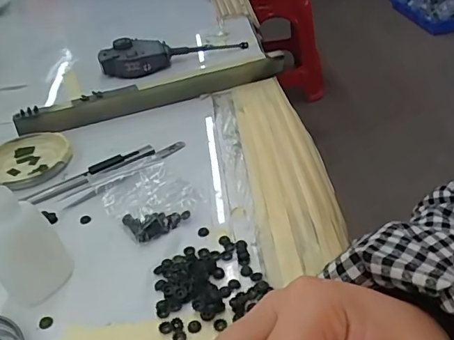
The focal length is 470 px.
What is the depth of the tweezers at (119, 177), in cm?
41.2
